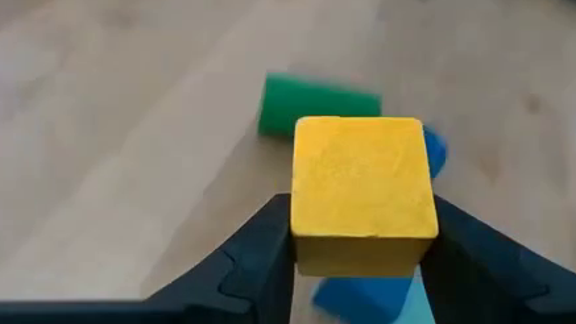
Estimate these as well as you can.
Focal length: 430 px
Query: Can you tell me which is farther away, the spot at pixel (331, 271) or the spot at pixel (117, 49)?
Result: the spot at pixel (117, 49)
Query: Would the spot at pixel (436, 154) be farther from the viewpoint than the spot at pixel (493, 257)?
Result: yep
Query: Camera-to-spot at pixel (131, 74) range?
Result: about 23.3 cm
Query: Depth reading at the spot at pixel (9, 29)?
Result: about 23.4 cm
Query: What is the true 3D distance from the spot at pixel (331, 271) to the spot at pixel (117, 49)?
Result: about 19.8 cm
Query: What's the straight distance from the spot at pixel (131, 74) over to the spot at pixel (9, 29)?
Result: about 6.9 cm
